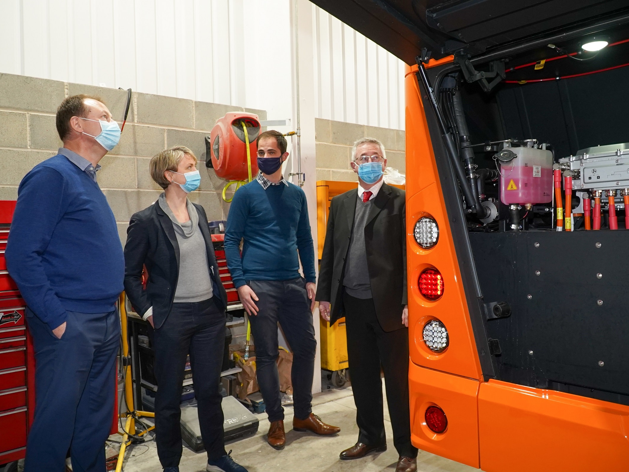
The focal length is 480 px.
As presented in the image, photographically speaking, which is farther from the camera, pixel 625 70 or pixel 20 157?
pixel 20 157

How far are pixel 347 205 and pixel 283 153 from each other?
0.74 meters

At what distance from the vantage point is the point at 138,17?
13.6 feet

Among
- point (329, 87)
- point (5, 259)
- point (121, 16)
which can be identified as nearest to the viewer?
point (5, 259)

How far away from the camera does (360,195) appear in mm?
3047

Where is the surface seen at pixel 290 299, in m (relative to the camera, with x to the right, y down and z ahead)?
(-0.17, 0.44, 3.35)

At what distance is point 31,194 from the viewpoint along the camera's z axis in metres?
2.06

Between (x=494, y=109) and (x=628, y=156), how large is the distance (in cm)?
80

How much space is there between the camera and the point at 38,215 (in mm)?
2048

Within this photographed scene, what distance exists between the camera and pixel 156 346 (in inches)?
106

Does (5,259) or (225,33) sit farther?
(225,33)

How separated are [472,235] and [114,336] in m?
1.76

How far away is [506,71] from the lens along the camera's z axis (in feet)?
6.76

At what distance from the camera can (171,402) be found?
2.66 meters

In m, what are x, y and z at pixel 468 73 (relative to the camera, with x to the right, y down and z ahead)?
(0.60, -0.64, 1.87)

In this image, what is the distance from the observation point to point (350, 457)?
298 centimetres

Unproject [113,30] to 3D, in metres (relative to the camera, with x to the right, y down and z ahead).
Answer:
(-1.68, -1.71, 4.01)

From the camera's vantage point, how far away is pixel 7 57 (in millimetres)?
3504

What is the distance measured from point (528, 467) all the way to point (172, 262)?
198 centimetres

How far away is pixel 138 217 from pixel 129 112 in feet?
5.26

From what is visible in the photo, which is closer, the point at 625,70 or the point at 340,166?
the point at 625,70

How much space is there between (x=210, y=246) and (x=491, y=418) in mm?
1827

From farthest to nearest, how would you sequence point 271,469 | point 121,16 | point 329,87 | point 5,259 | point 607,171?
1. point 329,87
2. point 121,16
3. point 271,469
4. point 5,259
5. point 607,171
